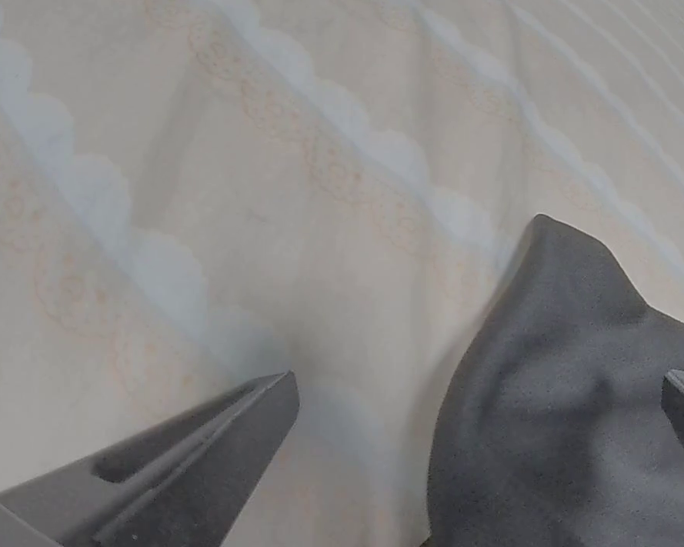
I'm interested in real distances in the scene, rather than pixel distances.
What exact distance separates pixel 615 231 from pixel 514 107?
0.075m

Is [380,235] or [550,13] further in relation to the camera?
[550,13]

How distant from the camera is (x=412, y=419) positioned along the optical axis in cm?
10.7

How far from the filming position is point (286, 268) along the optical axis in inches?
4.30

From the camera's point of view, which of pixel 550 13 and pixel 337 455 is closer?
pixel 337 455

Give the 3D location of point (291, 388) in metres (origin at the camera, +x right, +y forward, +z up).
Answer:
(-0.012, 0.099, -0.027)

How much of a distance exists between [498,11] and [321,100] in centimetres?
13.4

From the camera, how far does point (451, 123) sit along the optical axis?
0.141 metres

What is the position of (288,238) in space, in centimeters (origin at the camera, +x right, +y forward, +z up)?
(-1.4, 11.2, 0.9)

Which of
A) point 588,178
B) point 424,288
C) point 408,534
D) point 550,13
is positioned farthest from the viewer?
point 550,13

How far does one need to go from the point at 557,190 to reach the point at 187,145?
0.140 metres

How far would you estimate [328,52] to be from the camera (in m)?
0.135

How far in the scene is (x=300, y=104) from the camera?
0.125 meters

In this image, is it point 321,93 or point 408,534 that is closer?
point 408,534

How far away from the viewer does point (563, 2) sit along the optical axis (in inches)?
8.34

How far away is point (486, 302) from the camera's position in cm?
12.5

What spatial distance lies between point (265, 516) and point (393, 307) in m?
0.062

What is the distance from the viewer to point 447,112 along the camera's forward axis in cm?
14.2

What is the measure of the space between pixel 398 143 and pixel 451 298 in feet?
0.181

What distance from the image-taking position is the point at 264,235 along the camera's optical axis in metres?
0.110

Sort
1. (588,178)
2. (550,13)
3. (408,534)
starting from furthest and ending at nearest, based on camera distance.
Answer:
(550,13), (588,178), (408,534)

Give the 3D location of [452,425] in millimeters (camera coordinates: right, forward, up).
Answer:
(28, 107, -43)

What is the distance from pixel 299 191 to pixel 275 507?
3.18 inches
